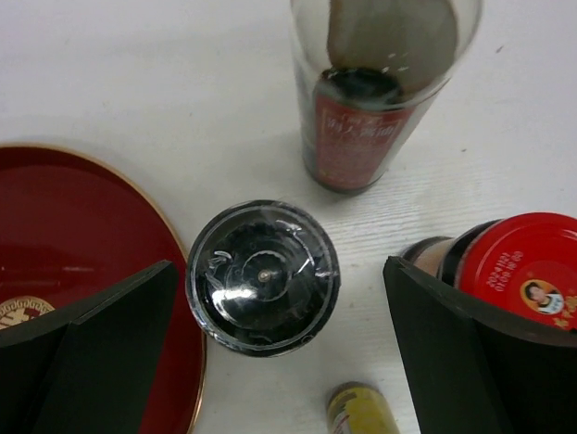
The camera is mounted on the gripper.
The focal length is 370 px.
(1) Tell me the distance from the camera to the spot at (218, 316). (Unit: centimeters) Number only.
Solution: 14.4
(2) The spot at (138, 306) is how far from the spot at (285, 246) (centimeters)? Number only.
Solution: 5.8
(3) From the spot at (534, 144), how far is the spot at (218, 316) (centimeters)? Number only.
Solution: 27.4
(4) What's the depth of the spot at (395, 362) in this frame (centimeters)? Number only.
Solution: 26.1
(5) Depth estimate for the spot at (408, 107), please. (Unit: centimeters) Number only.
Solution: 13.3
